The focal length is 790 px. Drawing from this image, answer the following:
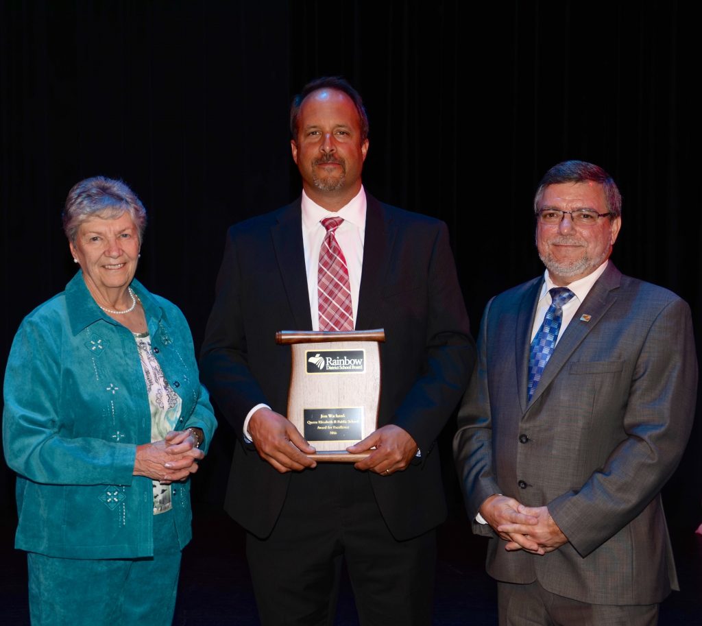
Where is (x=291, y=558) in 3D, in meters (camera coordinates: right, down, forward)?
(-0.18, 0.73, 2.35)

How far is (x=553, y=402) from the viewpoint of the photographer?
222 cm

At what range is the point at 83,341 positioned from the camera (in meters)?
2.39

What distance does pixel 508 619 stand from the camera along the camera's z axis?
7.65ft

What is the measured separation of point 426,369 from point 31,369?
1.17m

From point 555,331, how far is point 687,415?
42 cm

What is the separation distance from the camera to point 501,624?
2365 mm

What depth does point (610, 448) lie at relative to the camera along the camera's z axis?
7.26ft

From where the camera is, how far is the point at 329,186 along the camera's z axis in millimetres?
2422

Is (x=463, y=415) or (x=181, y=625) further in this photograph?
(x=181, y=625)

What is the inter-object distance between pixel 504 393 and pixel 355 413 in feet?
1.50

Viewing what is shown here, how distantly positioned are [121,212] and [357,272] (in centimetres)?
77

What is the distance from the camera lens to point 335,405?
2.23m

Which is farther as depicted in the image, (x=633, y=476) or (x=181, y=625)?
(x=181, y=625)

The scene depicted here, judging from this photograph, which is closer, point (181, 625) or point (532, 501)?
point (532, 501)

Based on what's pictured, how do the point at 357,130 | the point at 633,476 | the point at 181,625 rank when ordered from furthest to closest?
the point at 181,625
the point at 357,130
the point at 633,476

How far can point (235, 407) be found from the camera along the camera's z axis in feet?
7.61

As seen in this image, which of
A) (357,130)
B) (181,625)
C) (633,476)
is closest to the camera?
(633,476)

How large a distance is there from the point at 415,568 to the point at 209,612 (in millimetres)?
2034

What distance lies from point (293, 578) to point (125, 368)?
0.81m

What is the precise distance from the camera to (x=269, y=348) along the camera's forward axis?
2400 mm

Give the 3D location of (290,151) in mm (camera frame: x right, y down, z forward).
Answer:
(-440, -1172, 5734)

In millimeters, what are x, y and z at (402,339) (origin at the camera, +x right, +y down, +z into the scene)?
(153, 78, 2371)
